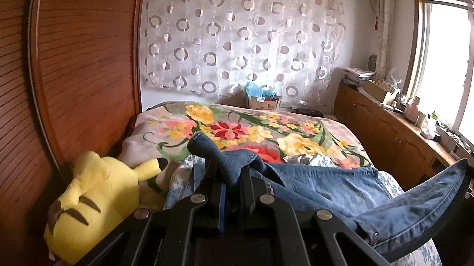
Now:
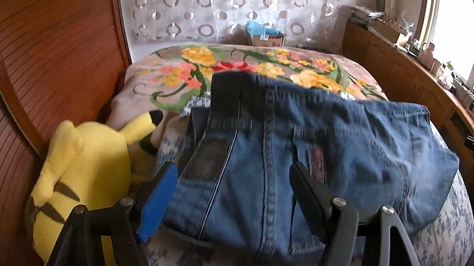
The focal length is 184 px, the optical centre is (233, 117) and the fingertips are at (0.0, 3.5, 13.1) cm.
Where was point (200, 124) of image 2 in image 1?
[199, 175]
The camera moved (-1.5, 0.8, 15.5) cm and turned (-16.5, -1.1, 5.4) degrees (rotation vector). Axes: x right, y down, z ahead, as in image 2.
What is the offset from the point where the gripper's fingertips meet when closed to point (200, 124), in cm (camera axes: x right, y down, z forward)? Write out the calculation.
In image 1: (199, 175)
Lens distortion: small
With the camera's turn undone = (199, 175) rotated by (16.5, 1.1, -5.4) degrees = (207, 123)
Shift in x = 207 - 200 = 7 px, too small to triangulate
Estimated depth ~ 24.9 cm
Right of the camera = (x - centre x) * depth / focal length = (200 - 233) * 24.9 / 184 = -4.5 cm
Down from the camera = (y - centre y) * depth / focal length = (124 - 117) * 24.9 / 184 = 0.9 cm
From the fingertips = (right, down, depth) - fingertips = (-4.5, 0.9, 24.9) - (0.0, 3.5, 13.1) = (-4.5, -2.6, 11.8) cm
Between the fingers? no
